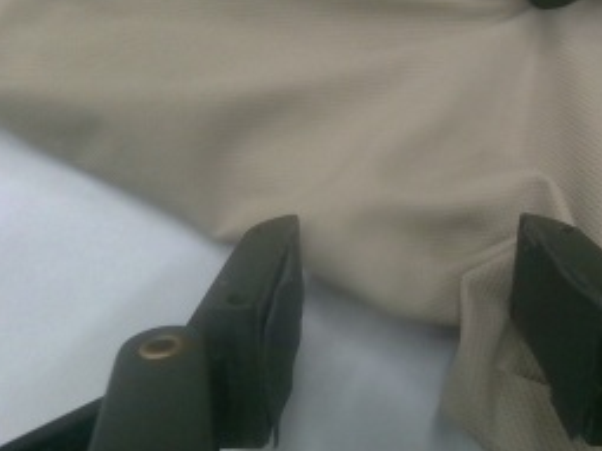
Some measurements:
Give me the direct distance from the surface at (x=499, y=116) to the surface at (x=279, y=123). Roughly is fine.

About 6 cm.

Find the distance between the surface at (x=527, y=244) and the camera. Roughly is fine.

About 9 cm.

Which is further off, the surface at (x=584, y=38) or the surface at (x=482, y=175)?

The surface at (x=584, y=38).

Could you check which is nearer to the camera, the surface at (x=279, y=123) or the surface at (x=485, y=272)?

The surface at (x=485, y=272).

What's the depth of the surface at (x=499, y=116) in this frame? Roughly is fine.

About 13 cm.

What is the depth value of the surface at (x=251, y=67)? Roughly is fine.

About 12 cm.

